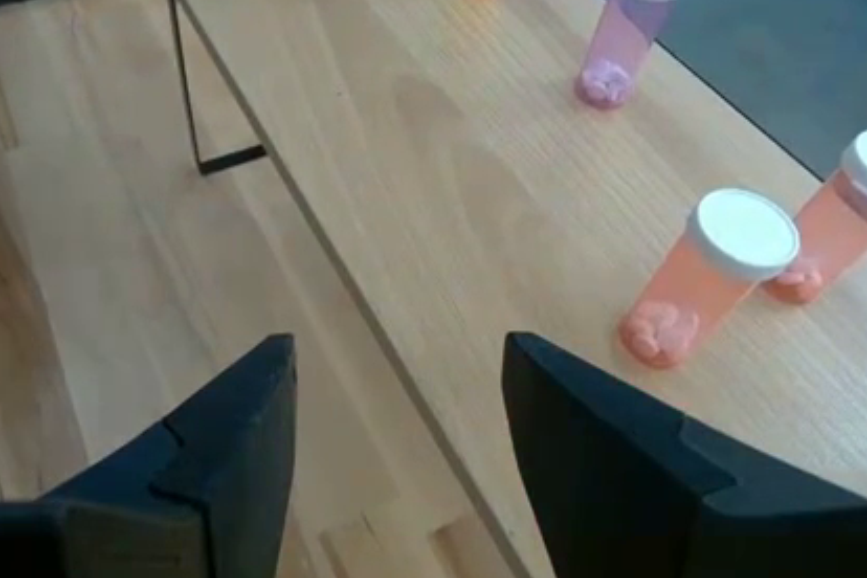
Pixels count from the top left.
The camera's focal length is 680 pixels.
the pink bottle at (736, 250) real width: 0.022 meters.
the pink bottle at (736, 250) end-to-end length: 0.063 meters.
